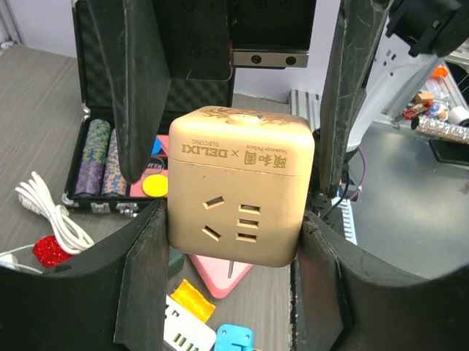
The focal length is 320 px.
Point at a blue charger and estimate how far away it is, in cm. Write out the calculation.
Location: (234, 336)
Edges: (217, 337), (253, 337)
Size in the image = 253 - 217 = 36 px
Real size ~ 5.5 cm
Distance = focal length * real size / size in the image = 320 * 5.5 / 36 = 48.9 cm
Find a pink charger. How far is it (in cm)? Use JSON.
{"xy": [213, 267], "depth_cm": 50.0}
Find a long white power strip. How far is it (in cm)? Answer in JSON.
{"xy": [189, 336], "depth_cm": 44.5}
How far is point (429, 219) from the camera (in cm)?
70.3
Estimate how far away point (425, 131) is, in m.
0.850
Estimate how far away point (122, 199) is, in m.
0.536
